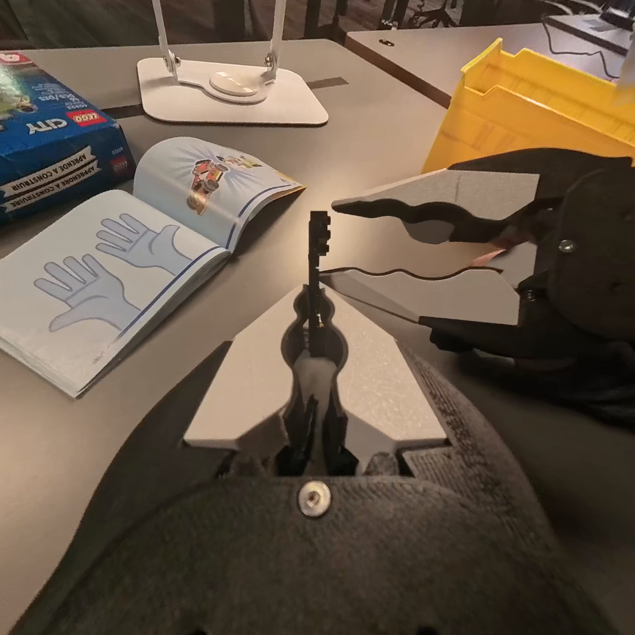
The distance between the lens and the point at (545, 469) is 17.6 centimeters.
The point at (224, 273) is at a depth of 21.0 centimeters.
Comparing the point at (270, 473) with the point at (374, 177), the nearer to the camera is the point at (270, 473).
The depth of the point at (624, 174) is 11.1 centimeters.
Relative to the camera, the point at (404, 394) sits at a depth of 7.6 centimeters.
